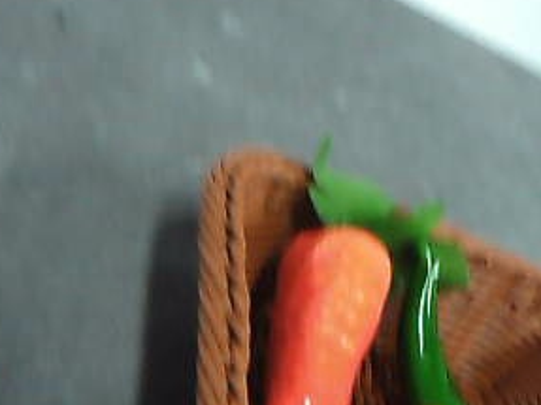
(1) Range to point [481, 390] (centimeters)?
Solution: 38cm.
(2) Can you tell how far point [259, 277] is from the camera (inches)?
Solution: 13in.
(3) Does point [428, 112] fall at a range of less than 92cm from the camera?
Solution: Yes.
